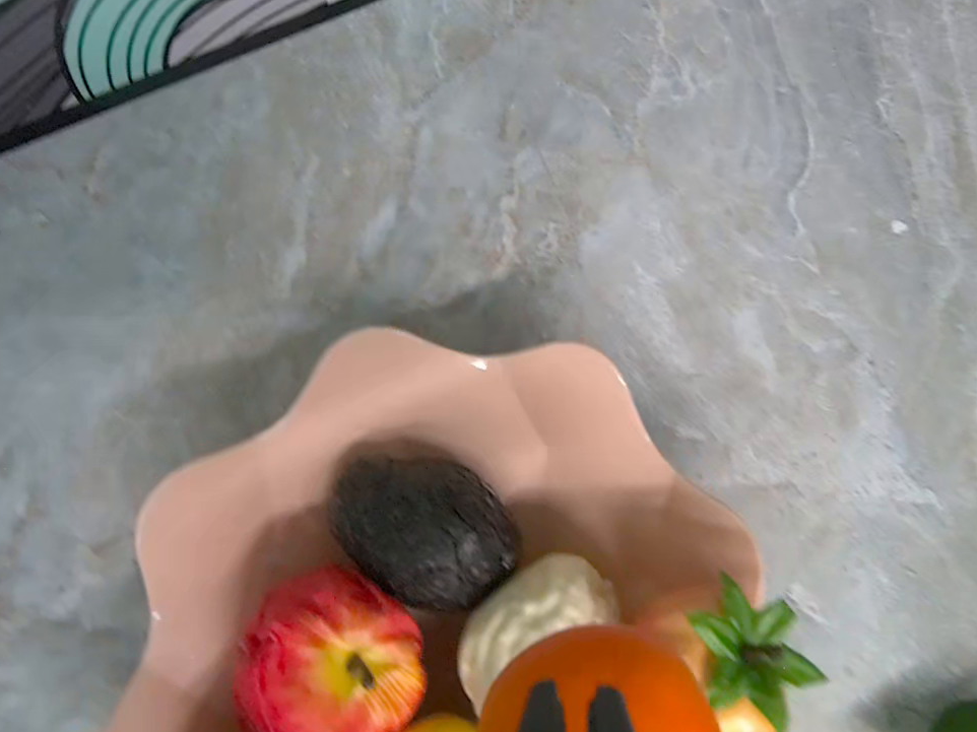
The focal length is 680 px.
(1) Direction in the image for moving the dark avocado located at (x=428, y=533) to the fruit bowl located at (x=529, y=415)? Answer up or down.
Solution: up
(2) Is the width of the dark avocado greater than 30mm? Return a boolean.
Solution: true
